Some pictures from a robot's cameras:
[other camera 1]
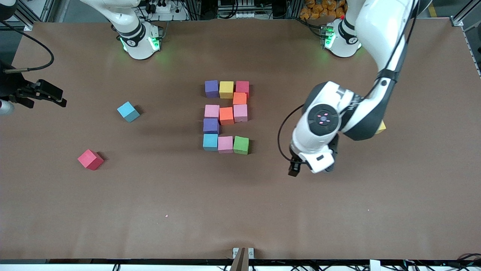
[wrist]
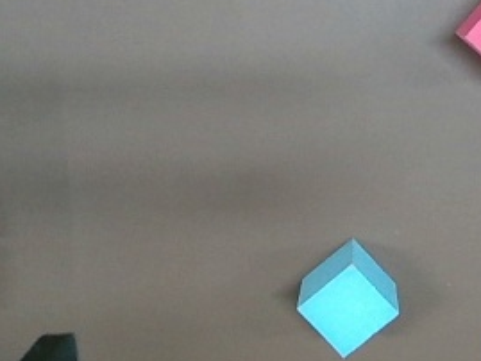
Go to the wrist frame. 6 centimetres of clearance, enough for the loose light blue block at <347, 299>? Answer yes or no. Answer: no
